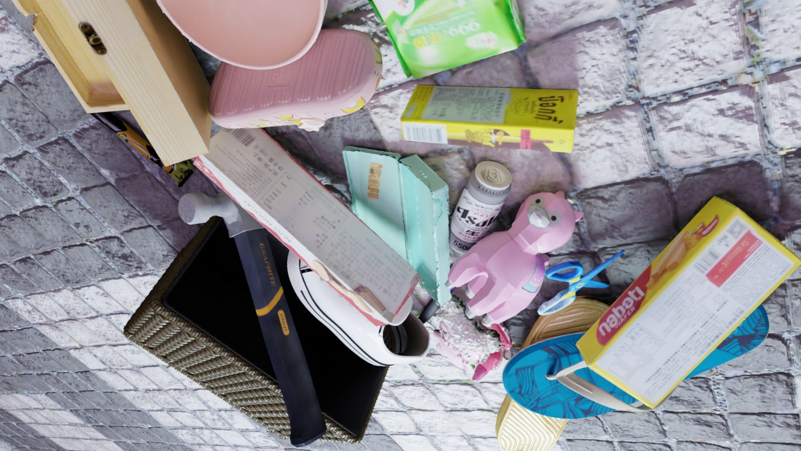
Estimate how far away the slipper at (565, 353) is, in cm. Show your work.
Edge pixels: (502, 375), (765, 338)
Actual size parallel to the image plane: about 29.5 cm
Apparent size = sqrt((765 - 502)^2 + (375 - 338)^2) = 266 px
Focal length: about 570 px
Distance = focal length * actual size / apparent size = 570 * 29.5 / 266 = 63.2 cm
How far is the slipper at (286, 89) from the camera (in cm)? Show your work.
Edge pixels: (210, 116), (382, 60)
Actual size parallel to the image plane: about 17.0 cm
Apparent size = sqrt((382 - 210)^2 + (116 - 60)^2) = 181 px
Distance = focal length * actual size / apparent size = 570 * 17.0 / 181 = 53.5 cm
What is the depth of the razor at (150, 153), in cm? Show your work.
Edge pixels: (97, 112), (184, 183)
Actual size parallel to the image plane: about 13.6 cm
Apparent size = sqrt((184 - 97)^2 + (183 - 112)^2) = 112 px
Distance = focal length * actual size / apparent size = 570 * 13.6 / 112 = 69.2 cm
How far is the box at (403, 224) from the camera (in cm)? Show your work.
Edge pixels: (342, 151), (449, 268)
Actual size parallel to the image plane: about 18.2 cm
Apparent size = sqrt((449 - 342)^2 + (268 - 151)^2) = 159 px
Distance = focal length * actual size / apparent size = 570 * 18.2 / 159 = 65.2 cm
